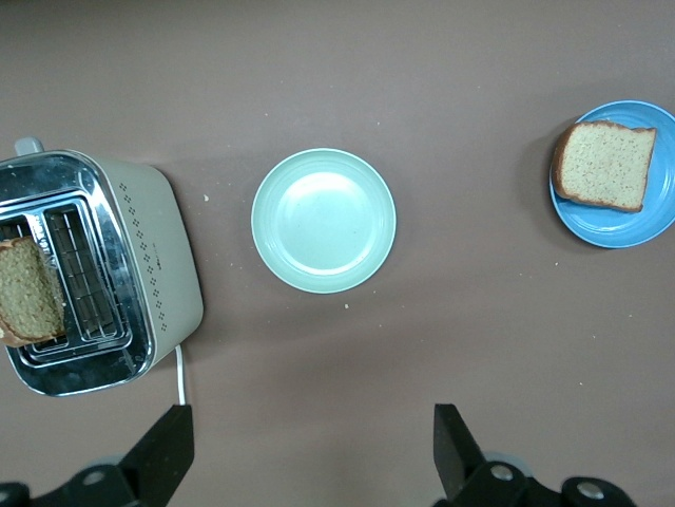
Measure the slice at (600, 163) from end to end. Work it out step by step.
Physical span: about 10.7 cm
Opposite edges: (594, 204), (608, 122)
Span in pixels = sqrt((608 - 594)^2 + (204 - 122)^2) = 83 px
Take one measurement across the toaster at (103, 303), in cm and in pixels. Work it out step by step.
Physical span: about 23.9 cm
Opposite edges: (95, 158), (108, 386)
Span in pixels = sqrt((108 - 95)^2 + (386 - 158)^2) = 228 px
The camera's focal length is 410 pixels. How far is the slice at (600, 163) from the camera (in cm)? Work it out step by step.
Depth = focal length * physical span / span in pixels = 410 * 10.7 / 83 = 52.9 cm
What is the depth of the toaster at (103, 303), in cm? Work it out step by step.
Depth = focal length * physical span / span in pixels = 410 * 23.9 / 228 = 43.0 cm
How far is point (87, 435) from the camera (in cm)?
62.9
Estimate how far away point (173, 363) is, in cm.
61.4
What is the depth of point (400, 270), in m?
0.597
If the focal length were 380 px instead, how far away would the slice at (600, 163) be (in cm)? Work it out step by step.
Depth = focal length * physical span / span in pixels = 380 * 10.7 / 83 = 49.0 cm
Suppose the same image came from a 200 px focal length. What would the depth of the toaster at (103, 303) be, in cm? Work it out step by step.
Depth = focal length * physical span / span in pixels = 200 * 23.9 / 228 = 21.0 cm
